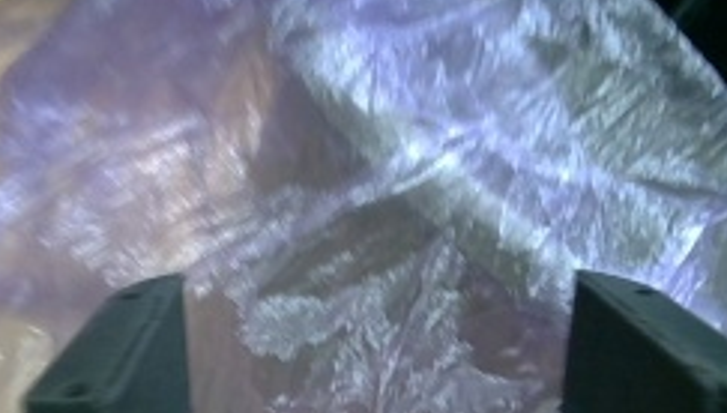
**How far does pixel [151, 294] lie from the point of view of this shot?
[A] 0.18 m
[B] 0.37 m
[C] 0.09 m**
C

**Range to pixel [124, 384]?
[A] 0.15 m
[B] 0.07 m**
B

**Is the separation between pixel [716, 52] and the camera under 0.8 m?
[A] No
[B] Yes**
A

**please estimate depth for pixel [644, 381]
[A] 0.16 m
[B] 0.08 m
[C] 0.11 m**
B

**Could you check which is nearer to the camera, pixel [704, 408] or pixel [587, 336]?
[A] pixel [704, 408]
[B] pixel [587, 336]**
A

